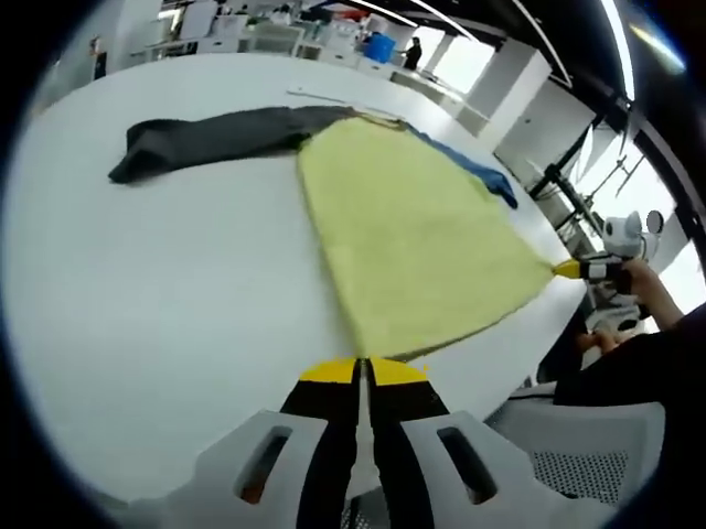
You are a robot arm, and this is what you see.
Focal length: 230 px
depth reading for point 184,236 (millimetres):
141
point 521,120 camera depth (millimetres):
3372
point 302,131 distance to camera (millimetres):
275
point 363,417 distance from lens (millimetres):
120
